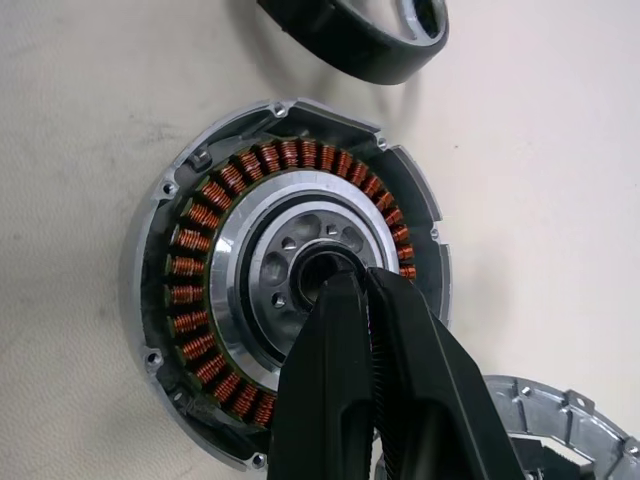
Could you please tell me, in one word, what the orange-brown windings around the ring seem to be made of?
Copper
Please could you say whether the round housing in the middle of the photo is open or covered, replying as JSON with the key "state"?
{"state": "open"}
So how far away from us is point x=228, y=170 in this picture in mm? Use a full sentence.
Point x=228, y=170 has a depth from the camera of 100 mm.
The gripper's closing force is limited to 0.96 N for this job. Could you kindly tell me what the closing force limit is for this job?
0.96 N
How do the motor housing at x=201, y=260 and point x=394, y=156 compare, which is closer to the camera? Use a full sentence.
Measured from the camera, the closer of the motor housing at x=201, y=260 and point x=394, y=156 is the motor housing at x=201, y=260.
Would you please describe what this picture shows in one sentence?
A black gripper reaches over an opened motor with a ring of copper coils in a metal housing, with a black-sided ring and another metal part lying nearby on a pale surface.
